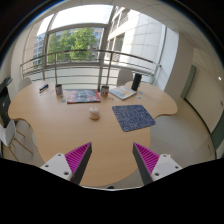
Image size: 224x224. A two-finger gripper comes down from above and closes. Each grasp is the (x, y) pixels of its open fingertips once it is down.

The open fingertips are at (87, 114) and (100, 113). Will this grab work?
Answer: Yes

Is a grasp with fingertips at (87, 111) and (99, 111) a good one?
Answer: Yes

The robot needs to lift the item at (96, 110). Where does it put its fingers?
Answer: [[87, 113], [100, 114]]

